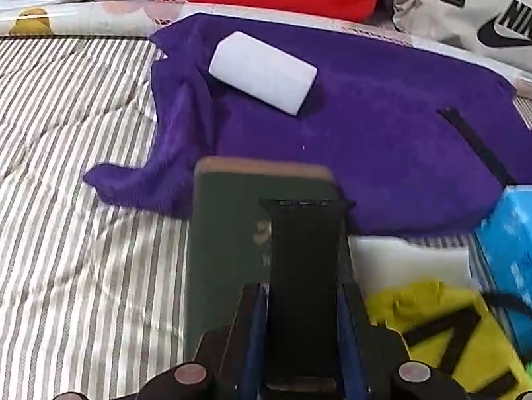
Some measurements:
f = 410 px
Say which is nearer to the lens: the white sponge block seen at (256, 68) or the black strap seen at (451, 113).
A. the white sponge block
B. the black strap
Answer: A.
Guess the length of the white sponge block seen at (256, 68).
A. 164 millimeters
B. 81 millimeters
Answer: B.
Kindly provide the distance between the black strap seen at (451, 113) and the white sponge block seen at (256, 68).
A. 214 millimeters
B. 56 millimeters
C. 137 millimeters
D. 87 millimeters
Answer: A.
